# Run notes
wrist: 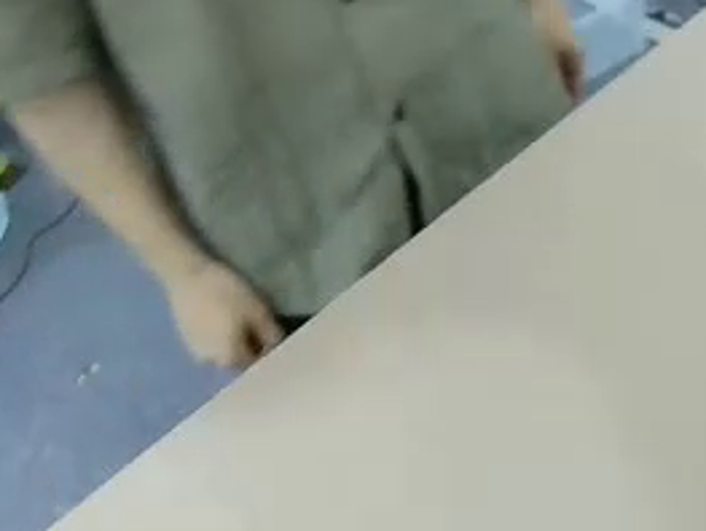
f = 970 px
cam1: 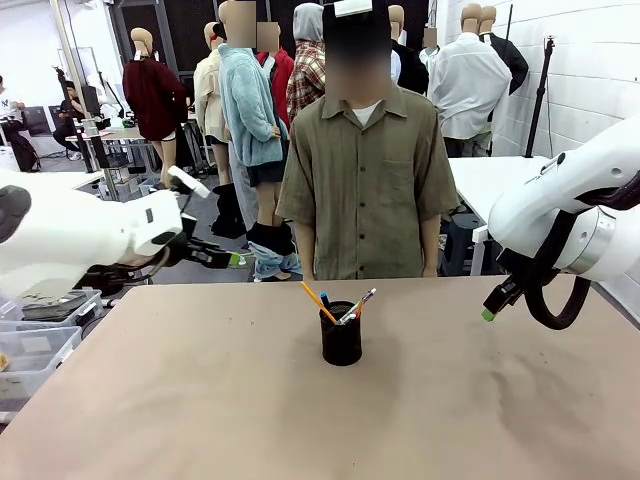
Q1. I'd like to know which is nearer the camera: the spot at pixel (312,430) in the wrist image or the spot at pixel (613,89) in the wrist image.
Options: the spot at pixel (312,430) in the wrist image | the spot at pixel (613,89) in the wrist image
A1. the spot at pixel (312,430) in the wrist image

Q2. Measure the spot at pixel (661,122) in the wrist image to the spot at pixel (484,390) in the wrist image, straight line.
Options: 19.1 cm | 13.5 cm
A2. 19.1 cm

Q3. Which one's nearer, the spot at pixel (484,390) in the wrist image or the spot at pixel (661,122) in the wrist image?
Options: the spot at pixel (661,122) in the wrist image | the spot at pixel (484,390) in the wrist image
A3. the spot at pixel (484,390) in the wrist image

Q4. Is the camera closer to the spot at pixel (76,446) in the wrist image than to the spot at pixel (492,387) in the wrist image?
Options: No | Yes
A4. No

